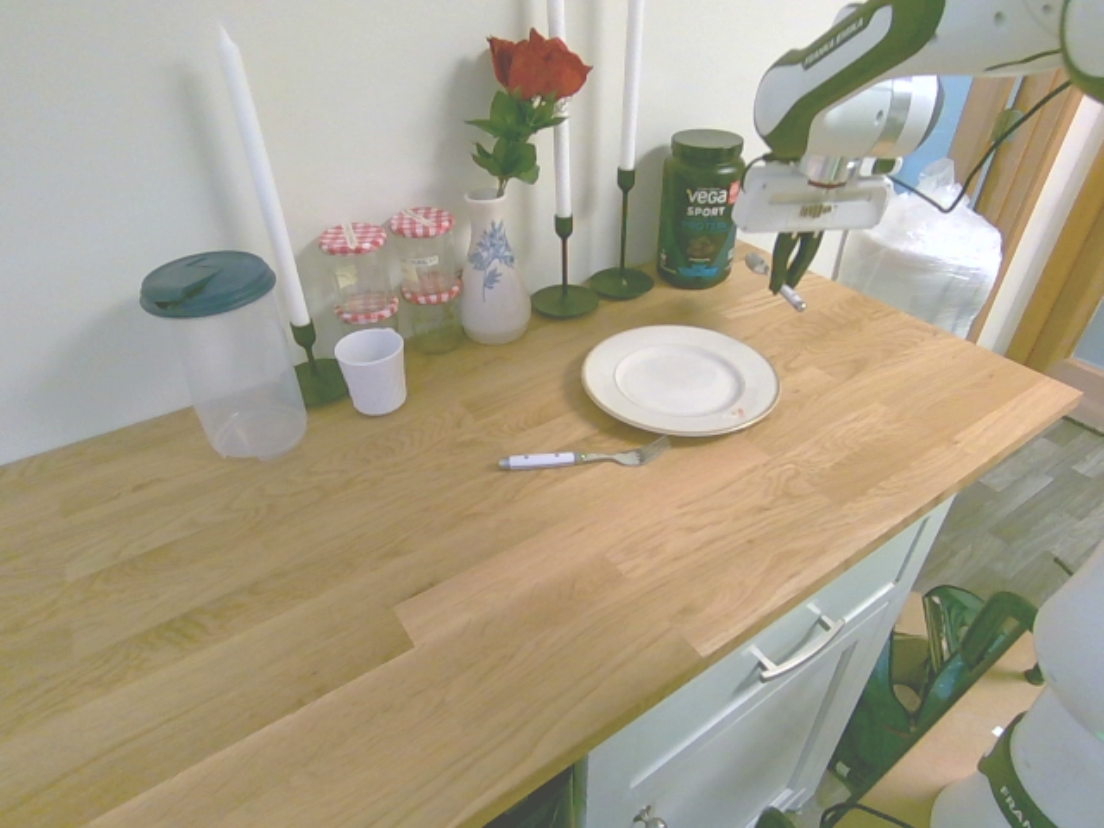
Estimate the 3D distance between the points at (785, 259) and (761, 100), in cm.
25.9
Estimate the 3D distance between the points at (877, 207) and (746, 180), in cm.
18.5
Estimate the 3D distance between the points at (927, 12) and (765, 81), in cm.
19.9
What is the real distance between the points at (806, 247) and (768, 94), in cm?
26.7
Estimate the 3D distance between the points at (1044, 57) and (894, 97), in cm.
18.6
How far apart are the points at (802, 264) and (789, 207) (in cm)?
9.9
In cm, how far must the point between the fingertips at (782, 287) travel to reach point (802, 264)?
4.4
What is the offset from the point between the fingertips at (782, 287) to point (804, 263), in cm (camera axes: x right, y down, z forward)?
1.8, -2.6, -3.5
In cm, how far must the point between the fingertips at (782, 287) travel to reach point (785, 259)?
5.3
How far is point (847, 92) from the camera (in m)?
0.58
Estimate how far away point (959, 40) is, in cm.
48.2
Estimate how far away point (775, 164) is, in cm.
80.1
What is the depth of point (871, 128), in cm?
65.5
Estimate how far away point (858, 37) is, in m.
0.55
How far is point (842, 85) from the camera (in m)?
0.57
